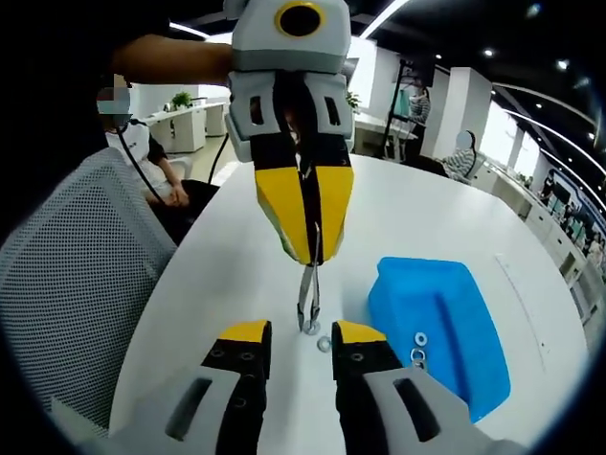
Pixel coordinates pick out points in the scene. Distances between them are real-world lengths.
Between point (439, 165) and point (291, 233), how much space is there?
2.218m

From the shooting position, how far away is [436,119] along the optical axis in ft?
10.342

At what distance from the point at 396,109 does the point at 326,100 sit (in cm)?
183.2

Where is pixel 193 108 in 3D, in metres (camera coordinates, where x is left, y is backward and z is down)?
(1.753, -2.499, -1.919)

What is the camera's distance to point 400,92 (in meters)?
1.338

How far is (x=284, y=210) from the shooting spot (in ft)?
0.296

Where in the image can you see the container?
(446,313)

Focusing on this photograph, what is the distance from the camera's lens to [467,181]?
4.985 ft

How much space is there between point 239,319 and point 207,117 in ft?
13.690

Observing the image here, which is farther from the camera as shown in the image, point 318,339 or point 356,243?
point 356,243

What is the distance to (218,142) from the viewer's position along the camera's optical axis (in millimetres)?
3220

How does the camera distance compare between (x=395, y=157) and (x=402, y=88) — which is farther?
(x=395, y=157)

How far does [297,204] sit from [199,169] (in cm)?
259.9

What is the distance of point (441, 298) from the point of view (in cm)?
19.3

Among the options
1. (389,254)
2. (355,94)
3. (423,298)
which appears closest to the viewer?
(423,298)

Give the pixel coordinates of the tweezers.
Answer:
(308, 284)

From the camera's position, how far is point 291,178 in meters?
0.093

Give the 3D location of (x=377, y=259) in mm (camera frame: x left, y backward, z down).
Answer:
(-97, -249, 41)

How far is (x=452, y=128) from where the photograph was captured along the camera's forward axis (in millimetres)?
2821
